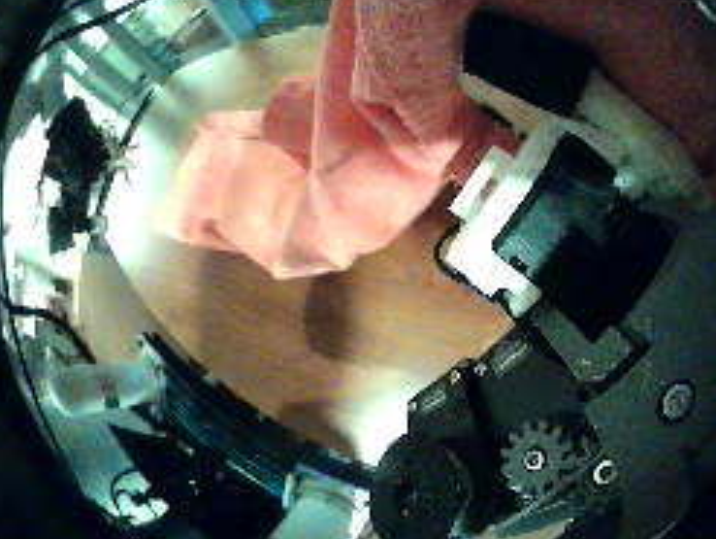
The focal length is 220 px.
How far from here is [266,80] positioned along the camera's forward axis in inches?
11.63

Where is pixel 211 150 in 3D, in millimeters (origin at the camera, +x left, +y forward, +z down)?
(243, 285, -177)

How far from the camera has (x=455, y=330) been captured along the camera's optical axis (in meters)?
0.19

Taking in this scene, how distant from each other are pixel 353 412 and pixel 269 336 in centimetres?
12.2

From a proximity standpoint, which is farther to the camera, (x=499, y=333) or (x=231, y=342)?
(x=231, y=342)

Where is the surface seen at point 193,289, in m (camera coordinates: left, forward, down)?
(0.241, 0.285, 0.037)

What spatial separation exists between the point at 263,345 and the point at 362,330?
12.1 centimetres

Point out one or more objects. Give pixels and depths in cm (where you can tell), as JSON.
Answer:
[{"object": "pink cloth", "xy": [298, 176]}, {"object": "wooden table", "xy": [371, 371], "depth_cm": 21.2}]

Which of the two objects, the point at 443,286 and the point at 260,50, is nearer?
the point at 443,286

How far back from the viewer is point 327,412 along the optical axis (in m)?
0.22

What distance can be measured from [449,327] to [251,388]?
0.795 feet

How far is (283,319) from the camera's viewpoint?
0.792 feet

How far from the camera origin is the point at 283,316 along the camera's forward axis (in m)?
0.24

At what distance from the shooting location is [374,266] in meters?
0.22

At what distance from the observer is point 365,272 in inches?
8.68

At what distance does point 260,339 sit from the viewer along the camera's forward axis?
24.8 centimetres

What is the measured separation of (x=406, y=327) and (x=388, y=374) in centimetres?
5.0

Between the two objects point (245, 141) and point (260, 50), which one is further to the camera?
point (260, 50)
